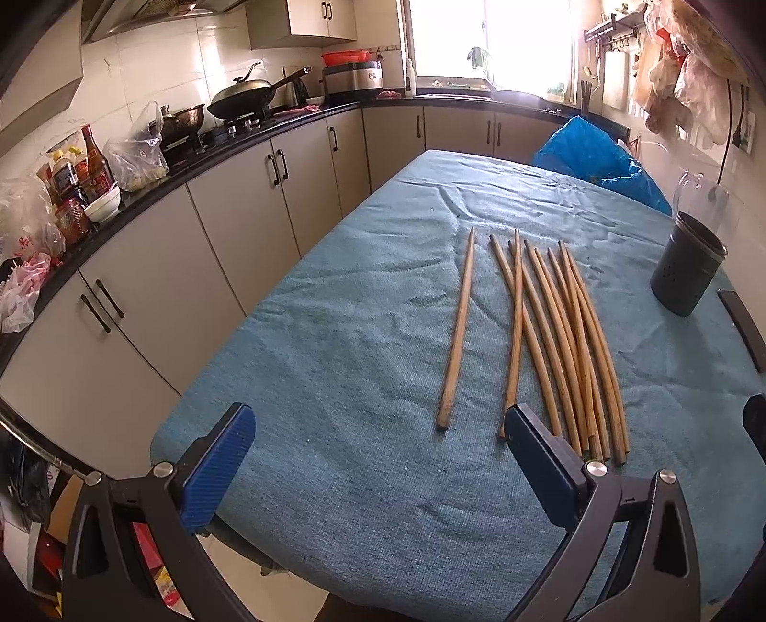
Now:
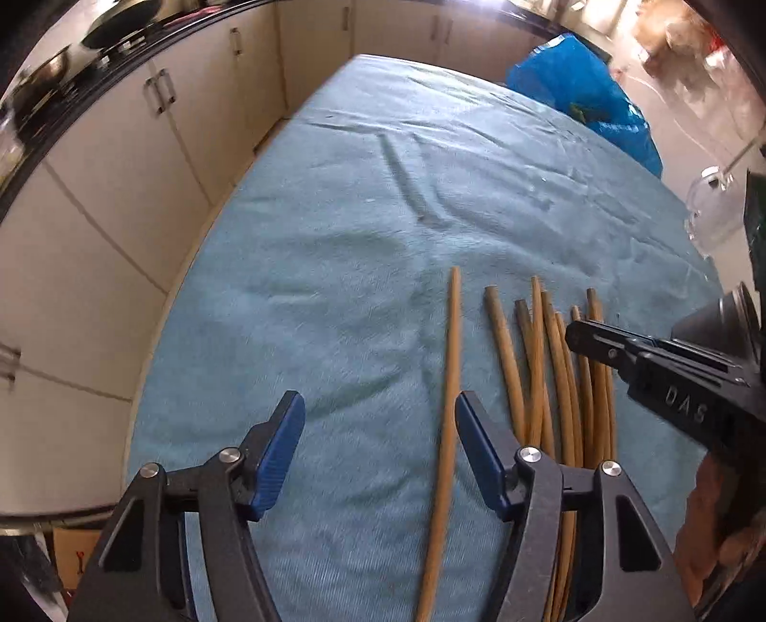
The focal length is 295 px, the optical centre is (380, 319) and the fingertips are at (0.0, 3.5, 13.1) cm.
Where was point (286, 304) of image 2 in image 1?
[388, 236]
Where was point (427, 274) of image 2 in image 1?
[459, 231]
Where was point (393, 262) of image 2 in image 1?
[442, 227]
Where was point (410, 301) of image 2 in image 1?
[449, 238]
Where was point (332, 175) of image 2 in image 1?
[411, 201]
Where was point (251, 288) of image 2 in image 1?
[371, 231]
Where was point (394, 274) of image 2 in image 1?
[442, 230]
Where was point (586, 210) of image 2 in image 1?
[568, 218]
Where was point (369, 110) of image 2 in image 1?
[433, 177]
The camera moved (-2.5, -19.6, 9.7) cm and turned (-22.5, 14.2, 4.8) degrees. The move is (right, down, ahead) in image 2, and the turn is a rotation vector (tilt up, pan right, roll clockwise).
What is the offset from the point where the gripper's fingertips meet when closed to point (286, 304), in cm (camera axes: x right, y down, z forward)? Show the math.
Same point in image 1: (388, 236)
Lens distortion: small
With the camera's turn undone = (388, 236) rotated by (22.5, -14.2, -4.8) degrees = (291, 84)
Shift in y = 84 - 304 = -220 px
Pixels from centre = 84 - 319 = -235 px
Depth = (focal length · move down - pixels from centre · move ahead) / shift = (295 · (-19.6) - (-235) · 9.7) / (-220) = (-5782 - (-2279.5)) / (-220) = -3502.5 / (-220) = 15.9 cm
Right of the camera ≈ -5.3 cm
Down from the camera ≈ -0.9 cm
Offset = (right, down, depth) - fingertips = (-5.3, -0.9, 15.9) - (0.0, 3.5, 13.1) = (-5.3, -4.4, 2.8) cm
Between the fingers? no
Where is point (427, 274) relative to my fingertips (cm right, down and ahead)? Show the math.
Same point in image 1: (459, 231)
Lens distortion: small
With the camera's turn undone = (459, 231) rotated by (22.5, -14.2, -4.8) degrees = (378, 81)
Shift in y = 81 - 274 = -193 px
Pixels from centre = 81 - 319 = -238 px
Depth = (focal length · move down - pixels from centre · move ahead) / shift = (295 · (-19.6) - (-238) · 9.7) / (-193) = (-5782 - (-2308.6)) / (-193) = -3473.4 / (-193) = 18.0 cm
Right of the camera = (x - centre x) · depth / focal length = (427 - 380) · 18.0 / 295 = 2.9 cm
Down from the camera = (y - centre y) · depth / focal length = (274 - 319) · 18.0 / 295 = -2.7 cm
Offset = (right, down, depth) - fingertips = (2.9, -2.7, 18.0) - (0.0, 3.5, 13.1) = (2.9, -6.2, 4.9) cm
Between the fingers? no
